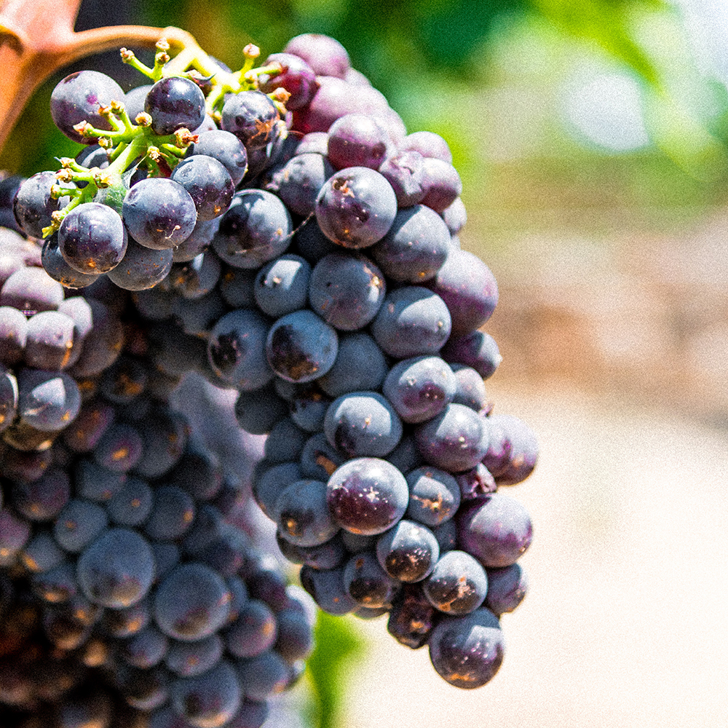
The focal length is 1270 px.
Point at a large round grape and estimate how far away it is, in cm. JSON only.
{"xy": [356, 207], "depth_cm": 23.8}
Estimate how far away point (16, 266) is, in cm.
25.9
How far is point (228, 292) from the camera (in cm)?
25.9
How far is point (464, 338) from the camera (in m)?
0.263
